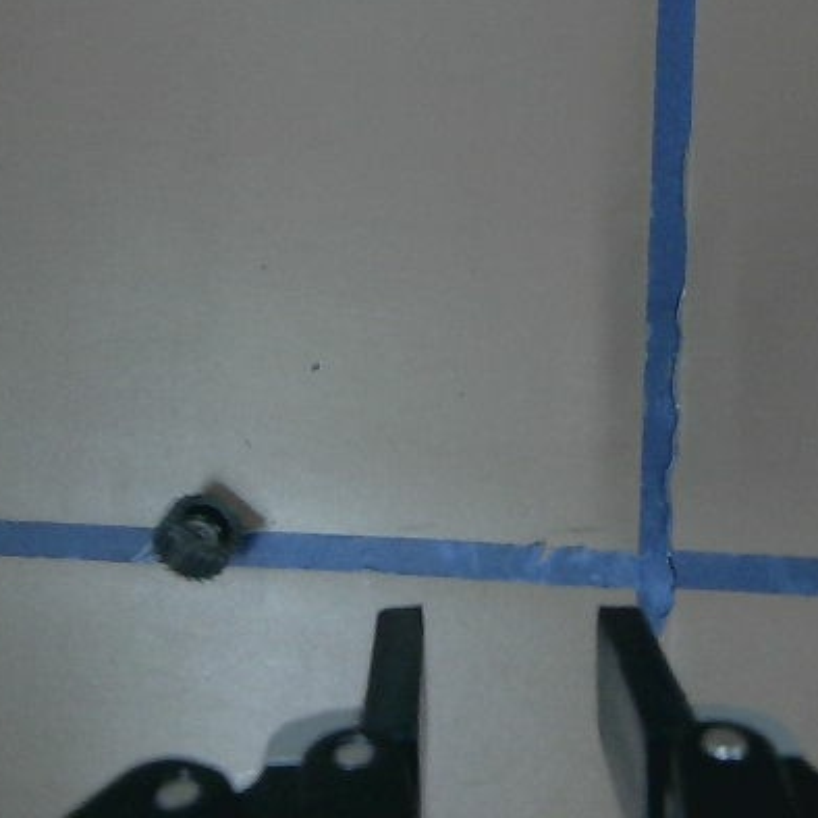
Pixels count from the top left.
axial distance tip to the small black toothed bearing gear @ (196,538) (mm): 103
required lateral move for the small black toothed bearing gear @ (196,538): left
